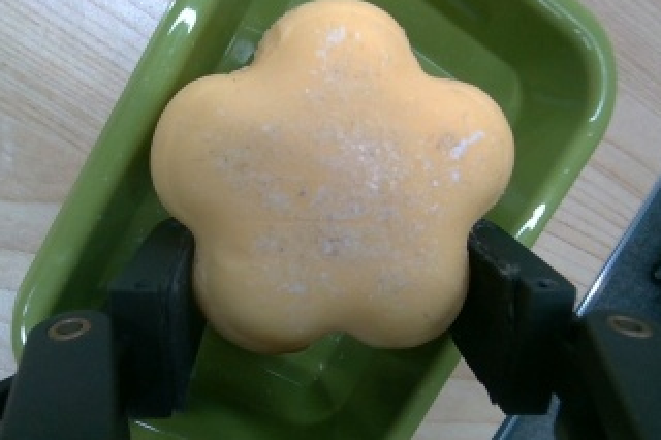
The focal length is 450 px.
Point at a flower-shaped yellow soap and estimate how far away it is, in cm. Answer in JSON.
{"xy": [331, 155], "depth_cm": 7.0}
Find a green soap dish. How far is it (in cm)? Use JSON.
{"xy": [315, 412], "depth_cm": 12.6}
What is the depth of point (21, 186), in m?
0.12
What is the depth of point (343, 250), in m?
0.07
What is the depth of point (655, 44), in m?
0.14
